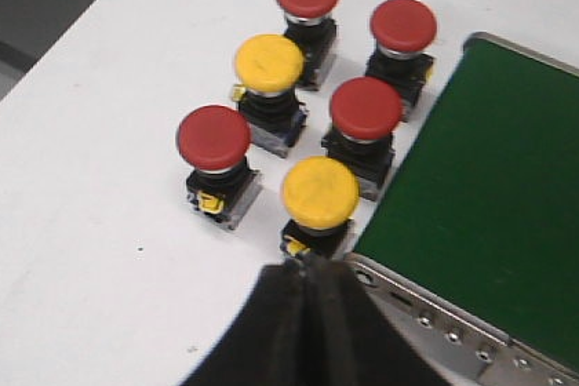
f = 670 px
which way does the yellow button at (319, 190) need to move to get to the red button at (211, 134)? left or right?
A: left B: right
A
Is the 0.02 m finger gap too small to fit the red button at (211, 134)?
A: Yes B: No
A
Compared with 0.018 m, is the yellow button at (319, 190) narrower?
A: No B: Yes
A
